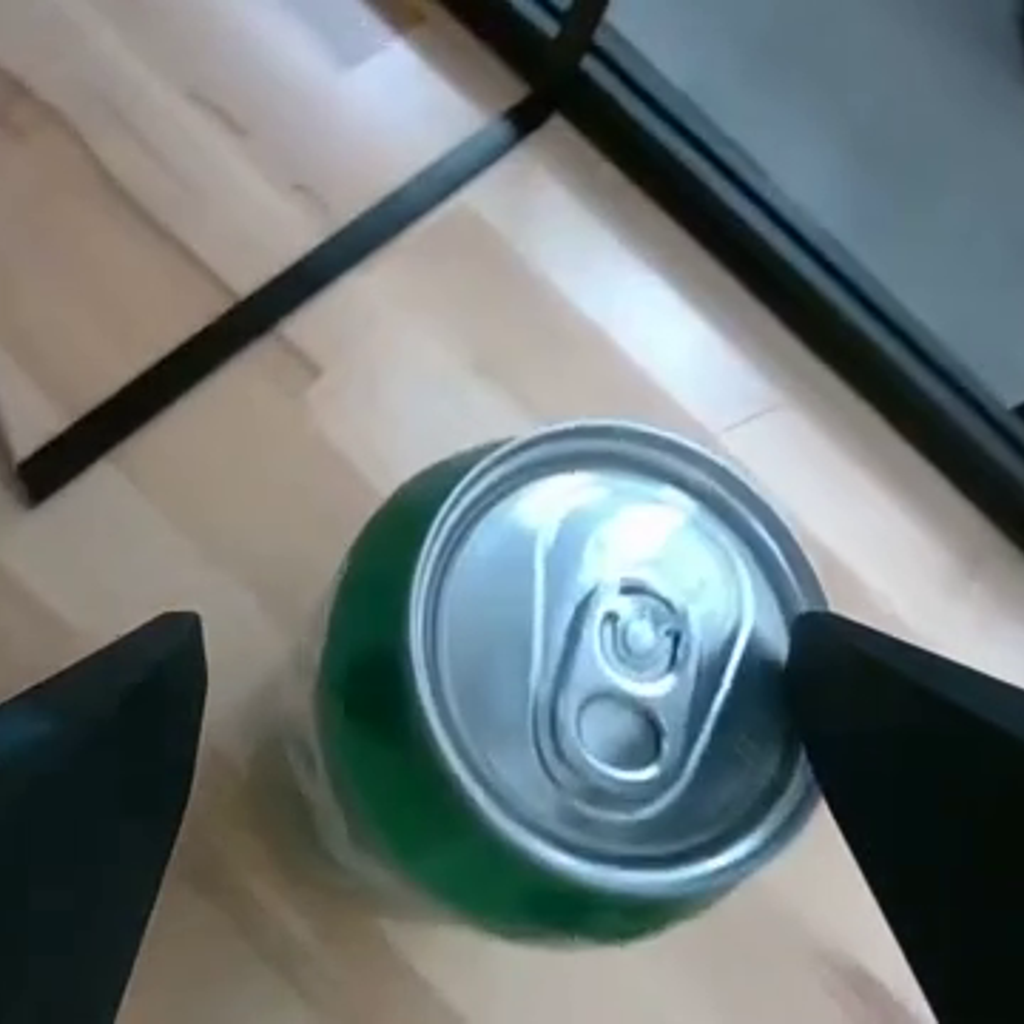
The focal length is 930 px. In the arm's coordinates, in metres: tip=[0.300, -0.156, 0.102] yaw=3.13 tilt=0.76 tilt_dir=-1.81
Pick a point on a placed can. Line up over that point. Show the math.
Placed can: at (556, 772)
Spot straight below the gripper: (521, 658)
Error right in the picture: about 0.000 m
Error up in the picture: about -0.014 m
Picture right, in the arm's axes = (cos(yaw), sin(yaw)) = (cos(3.13), sin(3.13)) = (-1.000, 0.012)
Picture up, in the arm's axes = (-sin(yaw), cos(yaw)) = (-0.012, -1.000)
Move = error right * picture right + error up * picture up = 0.000 * (-1.000, 0.012) + (-0.014) * (-0.012, -1.000) = (0.000, 0.014) m
Goal = tip + move = (0.300, -0.156) + (0.000, 0.014) = (0.300, -0.142) m
Distance to move = sqrt(0.000^2 + 0.014^2) = 0.014 m
Lined up already (within 0.02 m)? 0.014 < 0.02, so yes
